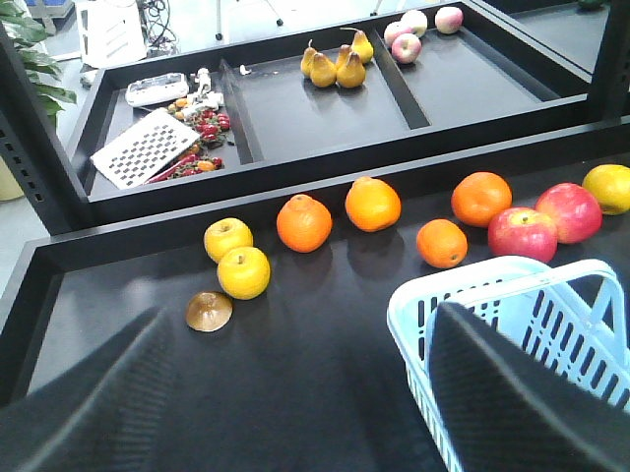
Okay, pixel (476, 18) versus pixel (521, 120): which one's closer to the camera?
pixel (521, 120)
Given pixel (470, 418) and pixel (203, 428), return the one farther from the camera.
pixel (203, 428)
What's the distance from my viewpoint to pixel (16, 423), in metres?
approx. 0.070 m
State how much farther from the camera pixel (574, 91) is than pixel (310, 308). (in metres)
approx. 0.341 m
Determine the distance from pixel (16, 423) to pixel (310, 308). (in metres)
approx. 0.670 m
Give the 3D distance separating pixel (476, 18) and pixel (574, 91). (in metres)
approx. 0.460 m
